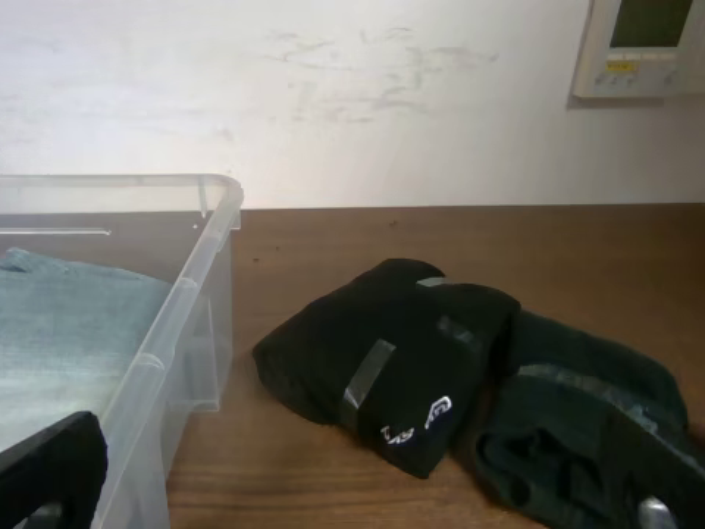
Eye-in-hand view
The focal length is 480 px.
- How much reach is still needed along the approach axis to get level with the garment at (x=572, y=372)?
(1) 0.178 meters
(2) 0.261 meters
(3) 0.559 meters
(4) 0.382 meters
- 1
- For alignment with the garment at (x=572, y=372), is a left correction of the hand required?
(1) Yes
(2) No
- 2
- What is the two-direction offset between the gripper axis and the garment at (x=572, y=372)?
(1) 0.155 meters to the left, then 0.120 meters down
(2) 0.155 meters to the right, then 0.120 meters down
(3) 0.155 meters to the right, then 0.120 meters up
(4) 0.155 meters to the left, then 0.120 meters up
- 2
